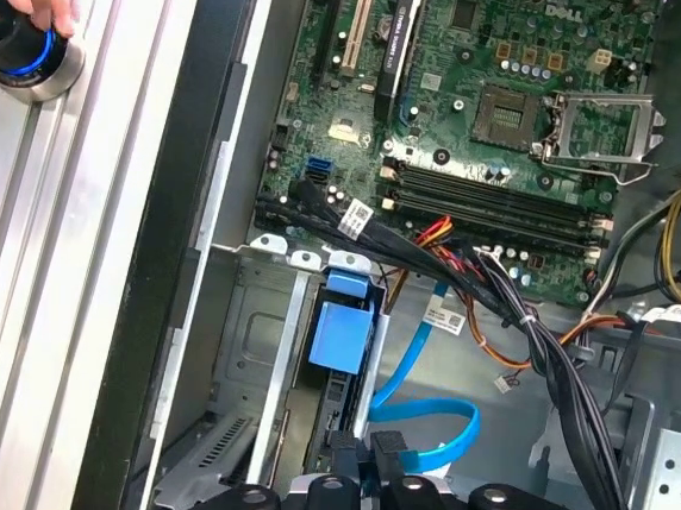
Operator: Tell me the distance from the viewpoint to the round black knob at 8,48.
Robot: Roughly 32.4 cm from the viewpoint.
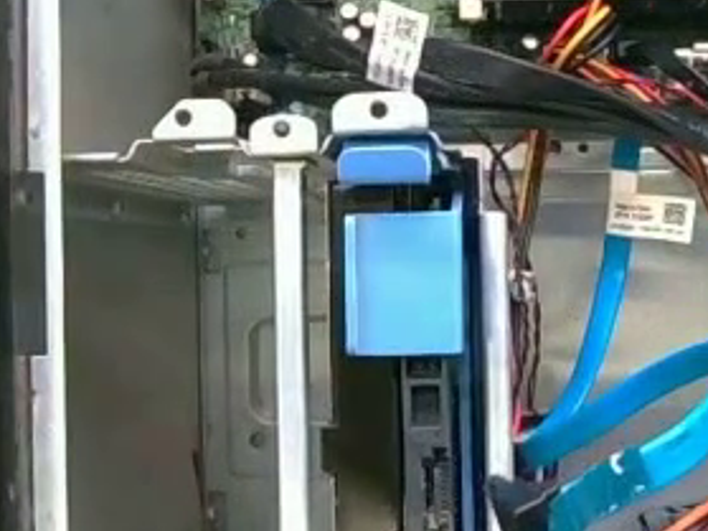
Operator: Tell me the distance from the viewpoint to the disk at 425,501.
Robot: Roughly 19.1 cm from the viewpoint.
